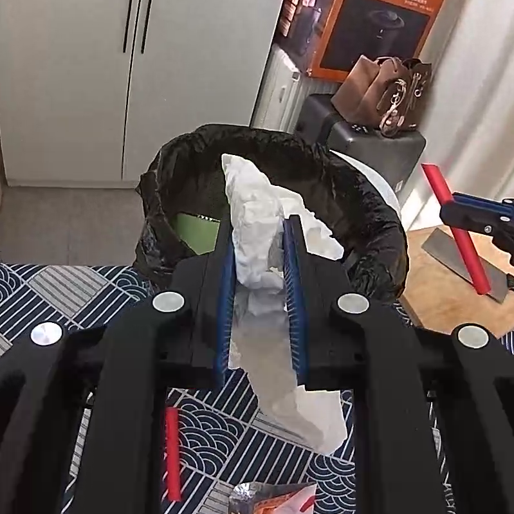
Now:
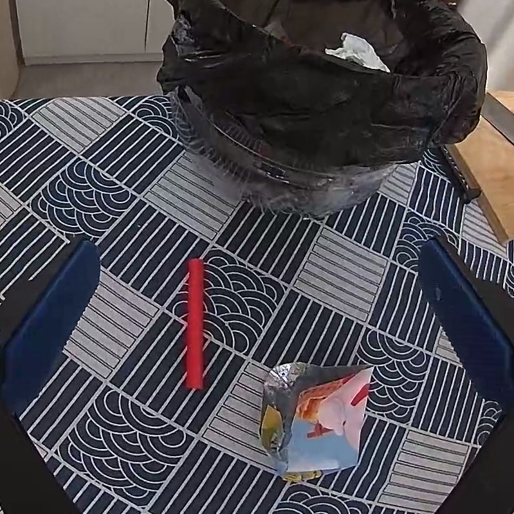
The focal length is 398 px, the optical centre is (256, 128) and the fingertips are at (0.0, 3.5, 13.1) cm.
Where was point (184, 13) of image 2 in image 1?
[151, 226]
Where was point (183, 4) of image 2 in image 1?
[149, 218]
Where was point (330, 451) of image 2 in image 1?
out of view
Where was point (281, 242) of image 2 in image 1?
[240, 392]
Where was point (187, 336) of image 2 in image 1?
[167, 463]
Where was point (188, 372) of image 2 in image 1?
[169, 489]
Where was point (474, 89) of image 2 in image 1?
[389, 280]
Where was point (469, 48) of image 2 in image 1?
[389, 241]
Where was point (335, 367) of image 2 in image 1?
[287, 485]
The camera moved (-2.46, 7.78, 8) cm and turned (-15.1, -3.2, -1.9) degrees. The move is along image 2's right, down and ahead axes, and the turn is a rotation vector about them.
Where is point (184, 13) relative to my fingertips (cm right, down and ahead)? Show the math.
Match in image 1: (151, 226)
Lens distortion: too large to triangulate
Depth ≈ 26.6 cm
Right of the camera ≈ -5.0 cm
Down from the camera ≈ -8.0 cm
From the fingertips = (right, down, depth) - fingertips = (-5.0, -8.0, 26.6) - (0.0, 3.5, 13.1) = (-5.0, -11.5, 13.5) cm
Between the fingers? no
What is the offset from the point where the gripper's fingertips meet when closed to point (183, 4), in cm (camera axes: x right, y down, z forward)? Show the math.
Match in image 1: (149, 218)
Lens distortion: too large to triangulate
Depth ≈ 26.4 cm
Right of the camera ≈ -5.1 cm
Down from the camera ≈ -8.6 cm
From the fingertips = (right, down, depth) - fingertips = (-5.1, -8.6, 26.4) - (0.0, 3.5, 13.1) = (-5.1, -12.1, 13.3) cm
Between the fingers? no
